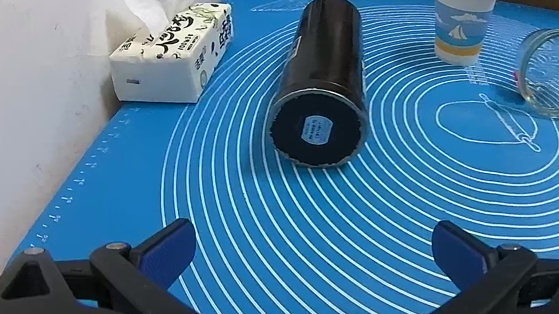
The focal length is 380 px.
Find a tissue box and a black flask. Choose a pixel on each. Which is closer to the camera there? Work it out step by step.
Tissue box: at (171, 52), depth ≈ 31.5 cm
Black flask: at (323, 86), depth ≈ 24.2 cm
Compare the depths: 24.2 < 31.5
Closer to the camera: black flask
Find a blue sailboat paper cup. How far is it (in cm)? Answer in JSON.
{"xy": [463, 19], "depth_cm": 35.3}
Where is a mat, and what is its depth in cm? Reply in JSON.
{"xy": [264, 208], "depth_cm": 24.9}
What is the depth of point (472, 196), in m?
0.250
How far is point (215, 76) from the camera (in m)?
0.381
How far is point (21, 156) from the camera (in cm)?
23.5
